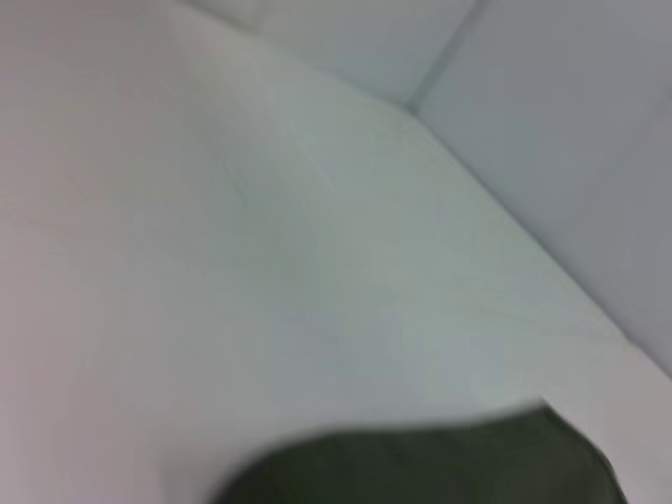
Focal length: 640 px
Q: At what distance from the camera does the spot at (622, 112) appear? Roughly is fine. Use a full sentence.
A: From the viewpoint of this photo, the spot at (622, 112) is 0.97 metres away.
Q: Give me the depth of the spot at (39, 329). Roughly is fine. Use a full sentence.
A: The scene depth at the spot at (39, 329) is 0.30 metres.
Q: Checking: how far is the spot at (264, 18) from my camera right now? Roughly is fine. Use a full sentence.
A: The scene depth at the spot at (264, 18) is 0.95 metres.
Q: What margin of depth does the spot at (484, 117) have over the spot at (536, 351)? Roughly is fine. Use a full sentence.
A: The distance from the camera to the spot at (484, 117) minus the distance to the spot at (536, 351) comes out to 0.50 metres.
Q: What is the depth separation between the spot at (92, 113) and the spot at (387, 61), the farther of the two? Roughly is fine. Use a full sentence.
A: The depth gap between the spot at (92, 113) and the farther spot at (387, 61) is 0.62 metres.
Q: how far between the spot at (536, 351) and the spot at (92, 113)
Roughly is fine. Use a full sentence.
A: The vector from the spot at (536, 351) to the spot at (92, 113) has a length of 0.47 metres.
